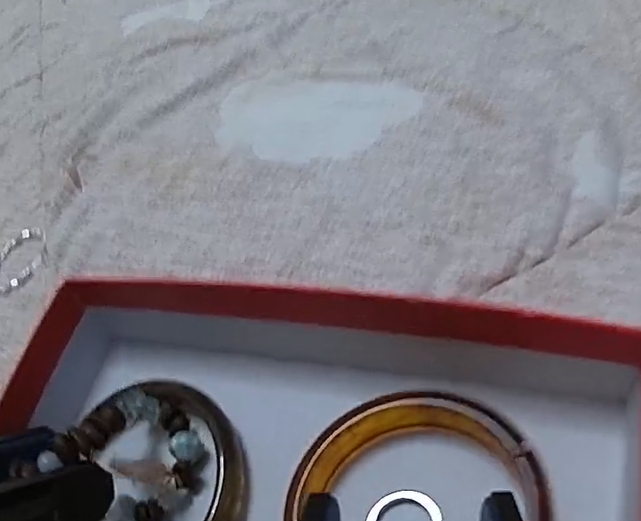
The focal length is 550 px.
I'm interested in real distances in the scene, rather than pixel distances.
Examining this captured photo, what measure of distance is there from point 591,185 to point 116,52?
1.259ft

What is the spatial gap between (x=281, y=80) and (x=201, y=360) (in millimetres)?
178

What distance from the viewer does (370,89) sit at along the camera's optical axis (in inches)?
10.79

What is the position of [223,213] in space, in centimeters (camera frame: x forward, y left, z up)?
(23.8, 4.3, 2.1)

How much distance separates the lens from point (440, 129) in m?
0.240

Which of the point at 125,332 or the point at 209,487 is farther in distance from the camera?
the point at 125,332

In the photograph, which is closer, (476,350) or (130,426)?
(476,350)

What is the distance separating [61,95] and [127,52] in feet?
0.205

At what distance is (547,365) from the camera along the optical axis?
0.138 metres

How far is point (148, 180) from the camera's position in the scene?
0.886 feet

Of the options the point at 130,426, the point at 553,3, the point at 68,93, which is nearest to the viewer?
the point at 130,426

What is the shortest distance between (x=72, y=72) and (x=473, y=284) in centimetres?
40.1

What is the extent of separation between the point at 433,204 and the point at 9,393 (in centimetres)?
17.5

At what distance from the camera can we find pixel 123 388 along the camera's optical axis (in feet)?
0.644

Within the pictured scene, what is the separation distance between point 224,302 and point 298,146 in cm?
10.9

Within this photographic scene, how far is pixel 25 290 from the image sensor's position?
246mm

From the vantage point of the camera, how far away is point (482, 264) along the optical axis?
0.189 m

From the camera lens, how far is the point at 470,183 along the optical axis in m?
0.214

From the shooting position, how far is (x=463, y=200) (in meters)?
0.209

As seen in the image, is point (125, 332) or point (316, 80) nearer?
point (125, 332)

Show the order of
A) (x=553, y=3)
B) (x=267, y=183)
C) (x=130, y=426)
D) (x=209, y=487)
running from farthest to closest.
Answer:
(x=553, y=3) > (x=267, y=183) > (x=130, y=426) > (x=209, y=487)

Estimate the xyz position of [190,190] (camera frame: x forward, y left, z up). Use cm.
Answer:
(25.5, 6.2, 3.4)

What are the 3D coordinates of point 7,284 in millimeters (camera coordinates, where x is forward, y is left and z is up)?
(254, 165, -4)
